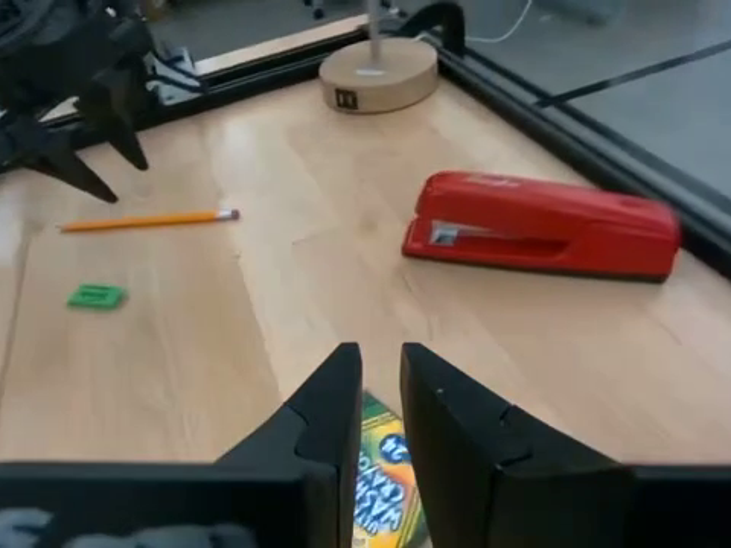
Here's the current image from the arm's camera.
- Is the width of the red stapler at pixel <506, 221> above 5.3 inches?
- No
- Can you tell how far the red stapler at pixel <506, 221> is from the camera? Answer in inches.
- About 13.1 inches
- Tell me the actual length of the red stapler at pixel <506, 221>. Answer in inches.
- About 6.6 inches
